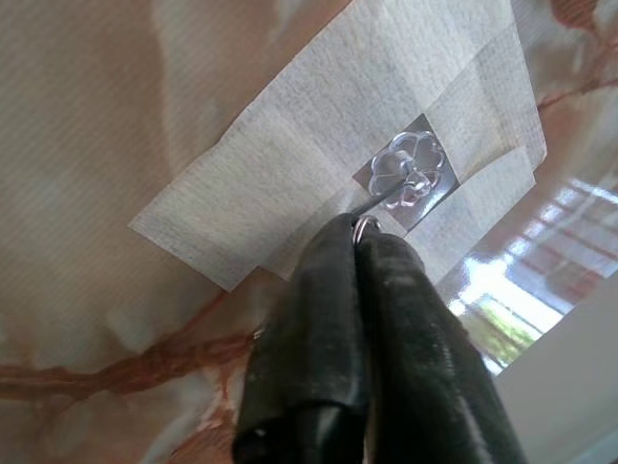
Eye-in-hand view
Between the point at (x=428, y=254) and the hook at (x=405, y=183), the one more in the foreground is the hook at (x=405, y=183).
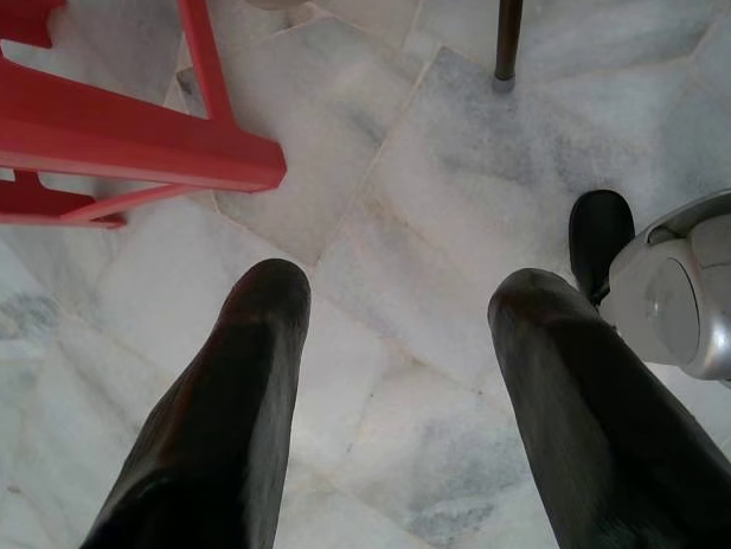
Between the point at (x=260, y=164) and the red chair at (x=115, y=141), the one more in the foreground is the red chair at (x=115, y=141).
